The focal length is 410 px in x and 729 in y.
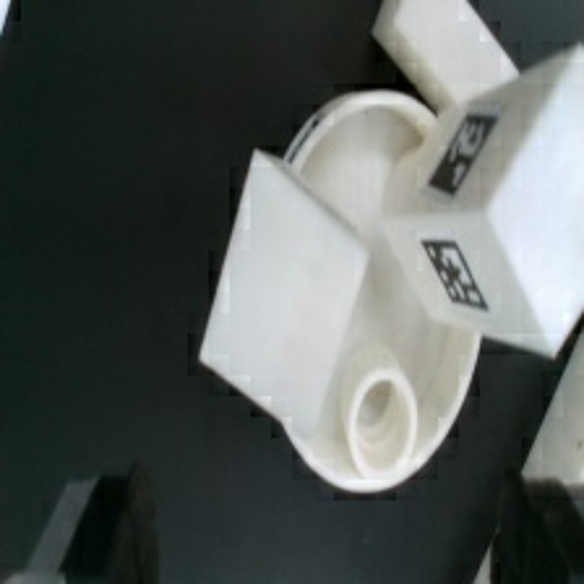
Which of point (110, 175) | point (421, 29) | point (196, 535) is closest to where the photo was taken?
point (421, 29)

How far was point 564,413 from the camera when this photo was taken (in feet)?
0.735

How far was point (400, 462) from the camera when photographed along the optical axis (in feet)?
0.627

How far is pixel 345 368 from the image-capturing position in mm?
204

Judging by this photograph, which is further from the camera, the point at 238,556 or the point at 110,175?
the point at 238,556

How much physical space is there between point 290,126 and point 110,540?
14.5 centimetres

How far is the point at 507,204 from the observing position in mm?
108

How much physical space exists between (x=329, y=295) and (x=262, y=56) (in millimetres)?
101

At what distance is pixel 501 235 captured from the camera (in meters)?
0.110

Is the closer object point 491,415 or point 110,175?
point 110,175

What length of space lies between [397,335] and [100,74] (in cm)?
15.5

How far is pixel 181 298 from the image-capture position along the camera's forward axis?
200 millimetres

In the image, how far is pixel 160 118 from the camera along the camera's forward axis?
18.8 cm

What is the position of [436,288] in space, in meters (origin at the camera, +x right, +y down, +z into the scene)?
(0.057, 0.000, 0.166)

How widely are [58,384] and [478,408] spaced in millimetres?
218

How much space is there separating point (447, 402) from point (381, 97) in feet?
0.281

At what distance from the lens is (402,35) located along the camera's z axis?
0.166m

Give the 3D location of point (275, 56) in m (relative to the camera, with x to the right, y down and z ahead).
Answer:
(-0.010, -0.060, 0.190)

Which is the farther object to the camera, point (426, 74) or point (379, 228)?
point (379, 228)

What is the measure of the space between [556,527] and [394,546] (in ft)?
0.580

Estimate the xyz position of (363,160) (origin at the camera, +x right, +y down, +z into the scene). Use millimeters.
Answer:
(32, -34, 193)

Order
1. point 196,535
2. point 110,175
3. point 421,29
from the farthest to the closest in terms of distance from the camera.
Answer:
point 196,535
point 110,175
point 421,29

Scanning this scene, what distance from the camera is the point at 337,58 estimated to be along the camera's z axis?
194mm
